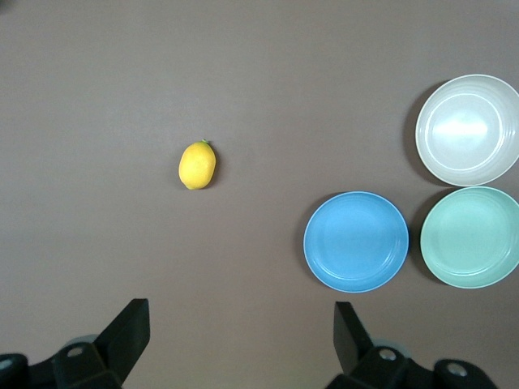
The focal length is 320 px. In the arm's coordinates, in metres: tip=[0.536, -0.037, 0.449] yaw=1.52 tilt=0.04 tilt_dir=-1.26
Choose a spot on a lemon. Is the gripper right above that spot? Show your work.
Lemon: pixel (197, 165)
Spot straight below the gripper: (265, 206)
Offset right in the picture ≈ -0.116 m
Offset up in the picture ≈ 0.081 m
Picture right, in the arm's axes = (cos(yaw), sin(yaw)) = (cos(1.52), sin(1.52)) = (0.051, 0.999)
Picture up, in the arm's axes = (-sin(yaw), cos(yaw)) = (-0.999, 0.051)
Move = offset right × picture right + offset up × picture up = -0.116 × (0.051, 0.999) + 0.081 × (-0.999, 0.051) = (-0.087, -0.112) m
New position = tip + move = (0.536, -0.037) + (-0.087, -0.112) = (0.449, -0.149) m
Length of the move = √((-0.087)² + (-0.112)²) = 0.142 m
Lined up (within 0.02 m)? 0.142 ≥ 0.02, so no
